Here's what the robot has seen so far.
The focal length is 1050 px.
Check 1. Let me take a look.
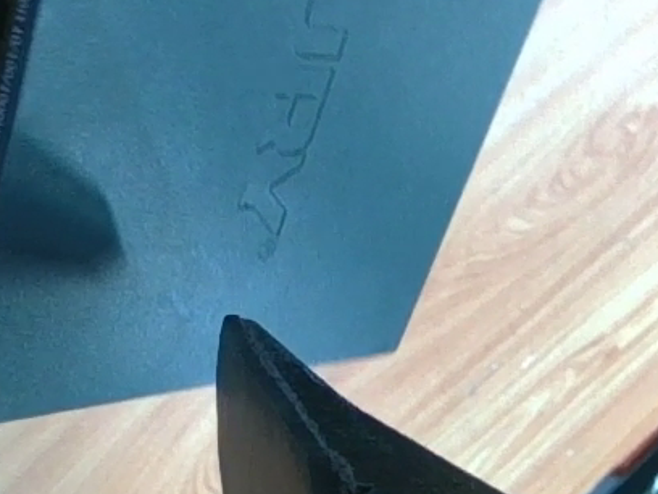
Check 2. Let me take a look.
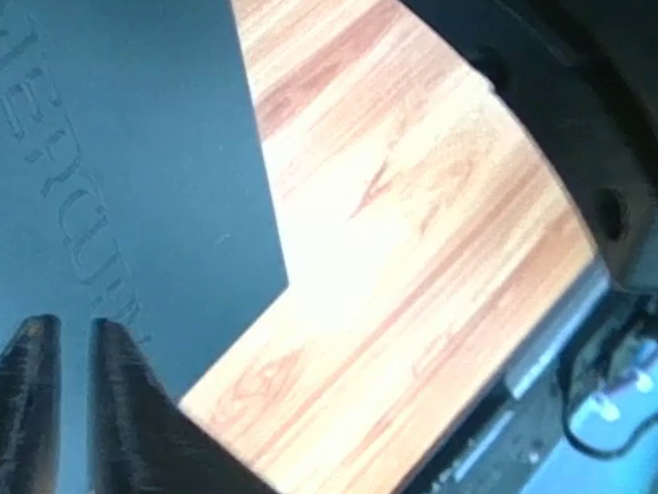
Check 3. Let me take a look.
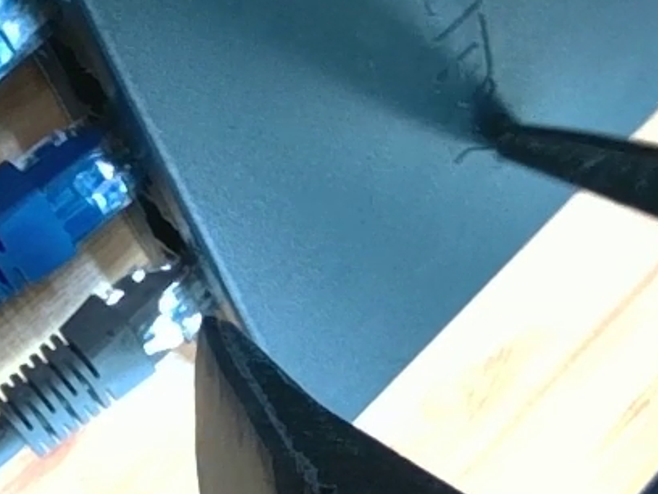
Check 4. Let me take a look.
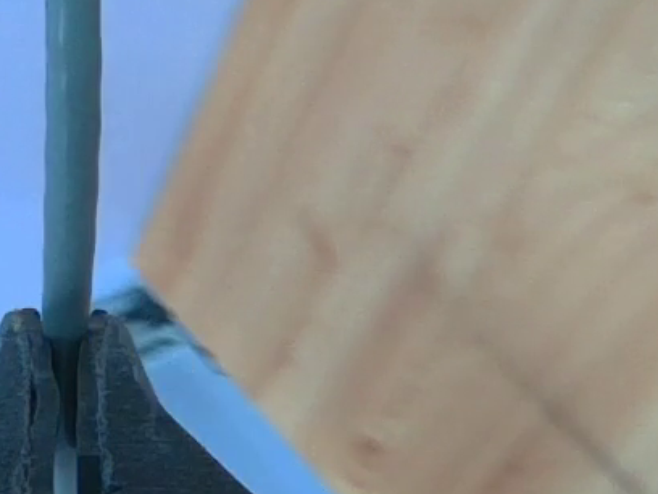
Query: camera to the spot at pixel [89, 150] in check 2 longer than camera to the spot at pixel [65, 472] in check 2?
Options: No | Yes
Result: No
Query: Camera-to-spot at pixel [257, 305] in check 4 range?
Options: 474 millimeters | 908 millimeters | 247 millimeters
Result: 474 millimeters
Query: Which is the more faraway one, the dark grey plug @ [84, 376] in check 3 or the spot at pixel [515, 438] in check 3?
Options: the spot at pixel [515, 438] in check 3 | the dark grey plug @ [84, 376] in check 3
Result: the spot at pixel [515, 438] in check 3
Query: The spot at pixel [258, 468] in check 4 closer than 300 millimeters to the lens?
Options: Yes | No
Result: No
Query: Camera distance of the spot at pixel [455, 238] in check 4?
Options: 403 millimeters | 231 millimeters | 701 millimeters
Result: 403 millimeters
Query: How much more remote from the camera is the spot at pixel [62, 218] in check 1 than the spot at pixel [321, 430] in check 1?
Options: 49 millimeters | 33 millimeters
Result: 33 millimeters
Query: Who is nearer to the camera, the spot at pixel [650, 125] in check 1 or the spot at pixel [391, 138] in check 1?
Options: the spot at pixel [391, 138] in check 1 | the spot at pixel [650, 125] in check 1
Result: the spot at pixel [391, 138] in check 1
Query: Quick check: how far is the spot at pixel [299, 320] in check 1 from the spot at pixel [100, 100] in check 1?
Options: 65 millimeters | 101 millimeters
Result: 65 millimeters
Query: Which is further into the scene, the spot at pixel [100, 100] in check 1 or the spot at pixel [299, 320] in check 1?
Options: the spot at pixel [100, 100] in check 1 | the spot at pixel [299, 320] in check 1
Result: the spot at pixel [299, 320] in check 1
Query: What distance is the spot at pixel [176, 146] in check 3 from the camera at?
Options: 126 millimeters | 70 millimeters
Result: 126 millimeters
